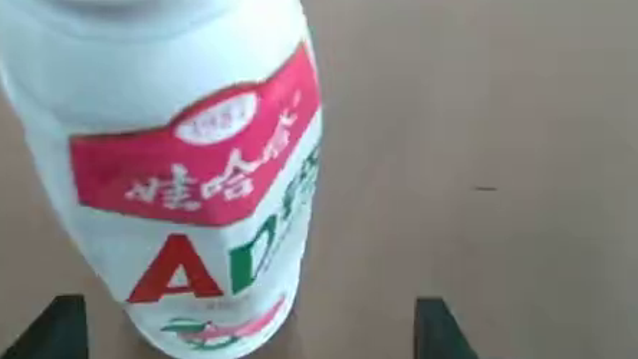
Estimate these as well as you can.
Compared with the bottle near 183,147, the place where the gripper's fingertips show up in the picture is lower.
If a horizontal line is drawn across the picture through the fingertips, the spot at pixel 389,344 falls below it.
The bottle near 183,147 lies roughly 3.4 in from the fingertips.
